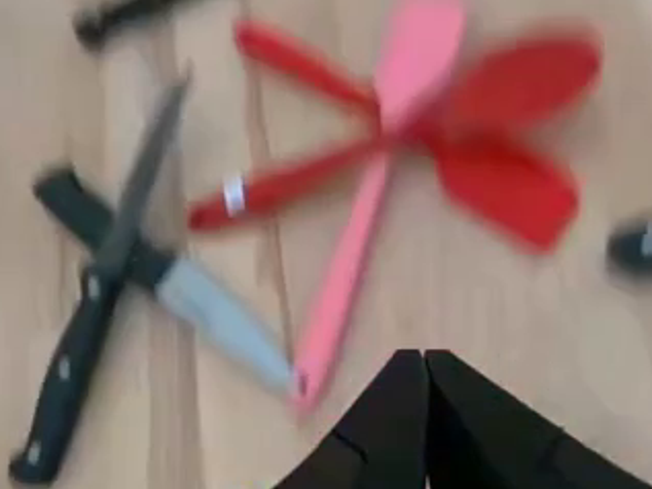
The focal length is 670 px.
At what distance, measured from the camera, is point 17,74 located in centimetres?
42.0

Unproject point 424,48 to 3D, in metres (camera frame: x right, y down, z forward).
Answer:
(0.047, -0.092, 0.314)

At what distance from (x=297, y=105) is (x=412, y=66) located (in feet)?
0.209

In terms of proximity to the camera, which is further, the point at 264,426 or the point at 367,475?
the point at 264,426

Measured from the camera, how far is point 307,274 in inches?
11.96

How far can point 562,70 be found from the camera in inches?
10.61

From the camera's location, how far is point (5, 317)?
0.351 meters

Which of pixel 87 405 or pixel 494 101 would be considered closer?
pixel 494 101

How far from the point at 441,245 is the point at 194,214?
122mm

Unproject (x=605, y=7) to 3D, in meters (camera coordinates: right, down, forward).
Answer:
(0.130, -0.110, 0.305)

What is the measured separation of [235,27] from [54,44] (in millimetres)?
127

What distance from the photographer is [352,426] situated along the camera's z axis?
2.98 inches

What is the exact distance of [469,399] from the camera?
0.084 metres

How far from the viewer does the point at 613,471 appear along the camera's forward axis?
64 mm

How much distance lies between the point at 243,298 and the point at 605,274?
0.158 meters

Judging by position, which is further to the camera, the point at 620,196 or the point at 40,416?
the point at 40,416

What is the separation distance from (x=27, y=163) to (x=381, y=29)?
214 millimetres

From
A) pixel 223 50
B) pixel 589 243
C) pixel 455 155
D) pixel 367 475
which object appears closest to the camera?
pixel 367 475

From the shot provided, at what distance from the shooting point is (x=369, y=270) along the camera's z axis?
0.294 metres

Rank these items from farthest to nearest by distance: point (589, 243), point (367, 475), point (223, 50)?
point (223, 50) → point (589, 243) → point (367, 475)

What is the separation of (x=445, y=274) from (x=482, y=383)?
0.196 meters

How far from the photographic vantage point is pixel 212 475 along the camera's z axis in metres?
0.283

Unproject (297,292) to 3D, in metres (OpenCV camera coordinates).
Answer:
(-0.013, 0.022, 0.302)
